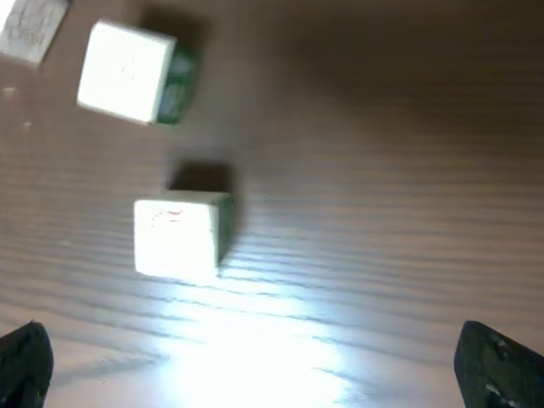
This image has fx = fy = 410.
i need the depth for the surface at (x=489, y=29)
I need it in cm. About 15.8 centimeters from the camera.
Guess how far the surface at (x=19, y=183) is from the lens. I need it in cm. That's 19.0 centimeters.
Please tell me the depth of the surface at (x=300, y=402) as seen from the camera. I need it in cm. 18.8 centimeters from the camera.
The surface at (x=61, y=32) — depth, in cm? Roughly 17.8 centimeters.
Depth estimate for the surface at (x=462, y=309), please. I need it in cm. Looks like 17.3 centimeters.
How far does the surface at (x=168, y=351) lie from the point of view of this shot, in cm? Roughly 19.3 centimeters.
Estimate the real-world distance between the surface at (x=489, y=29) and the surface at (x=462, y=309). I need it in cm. It's about 11.0 centimeters.
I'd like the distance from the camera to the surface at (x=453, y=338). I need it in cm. The depth is 17.6 centimeters.
